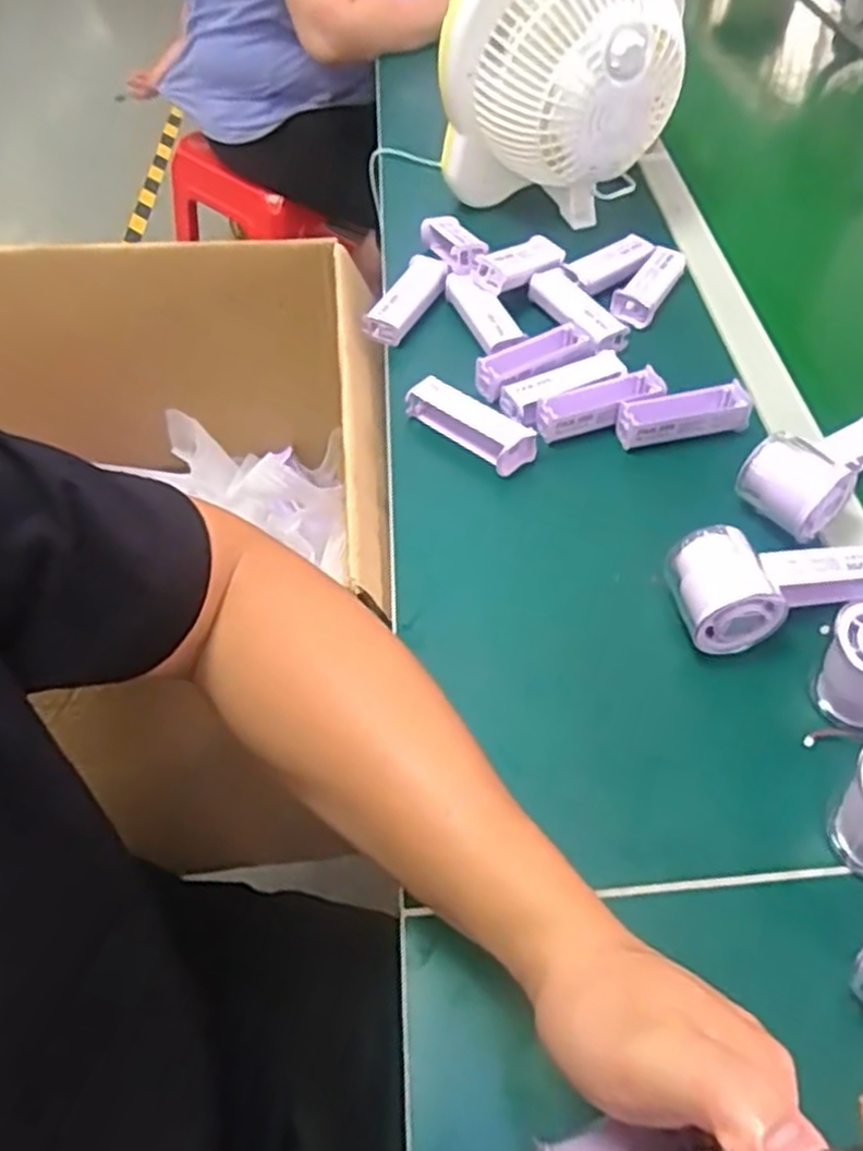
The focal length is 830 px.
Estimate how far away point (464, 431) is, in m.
0.617
